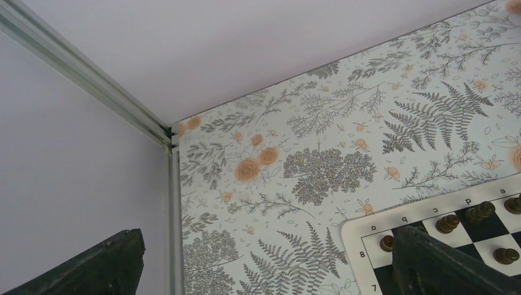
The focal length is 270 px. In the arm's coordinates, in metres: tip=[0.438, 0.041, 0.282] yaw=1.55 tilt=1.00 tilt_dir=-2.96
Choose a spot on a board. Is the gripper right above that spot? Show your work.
Board: at (476, 239)
Spot straight below the gripper: (334, 283)
Error right in the picture ≈ 0.160 m
Error up in the picture ≈ 0.040 m
Picture right, in the arm's axes = (cos(yaw), sin(yaw)) = (cos(1.55), sin(1.55)) = (0.021, 1.000)
Picture up, in the arm's axes = (-sin(yaw), cos(yaw)) = (-1.000, 0.021)
Move = error right × picture right + error up × picture up = 0.160 × (0.021, 1.000) + 0.040 × (-1.000, 0.021) = (-0.037, 0.161) m
Target = tip + move = (0.438, 0.041) + (-0.037, 0.161) = (0.401, 0.202) m
Distance to move = √((-0.037)² + 0.161²) = 0.165 m
Lined up (within 0.02 m)? 0.165 ≥ 0.02, so no
